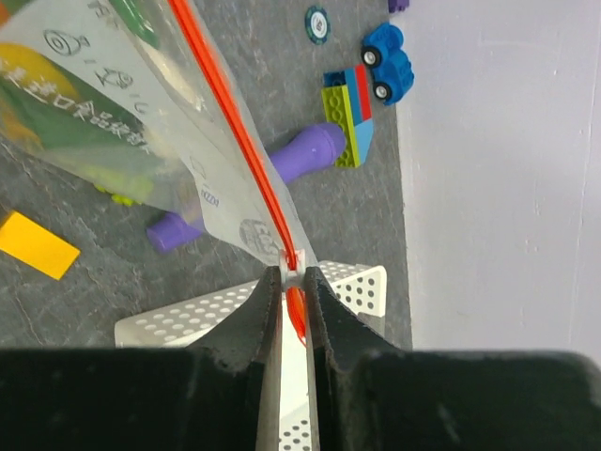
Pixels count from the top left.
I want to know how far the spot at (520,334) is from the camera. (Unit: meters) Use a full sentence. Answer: Along the camera's viewing axis, the spot at (520,334) is 0.617 m out.
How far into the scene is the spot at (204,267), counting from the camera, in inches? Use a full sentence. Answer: Seen from the camera, the spot at (204,267) lies at a depth of 15.3 in.
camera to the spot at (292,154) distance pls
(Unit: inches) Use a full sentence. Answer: The range from the camera to the spot at (292,154) is 16.0 in.
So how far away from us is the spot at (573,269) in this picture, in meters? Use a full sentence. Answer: The spot at (573,269) appears at a camera distance of 0.536 m.
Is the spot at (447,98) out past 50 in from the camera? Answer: no
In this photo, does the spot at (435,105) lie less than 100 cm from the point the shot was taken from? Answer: yes
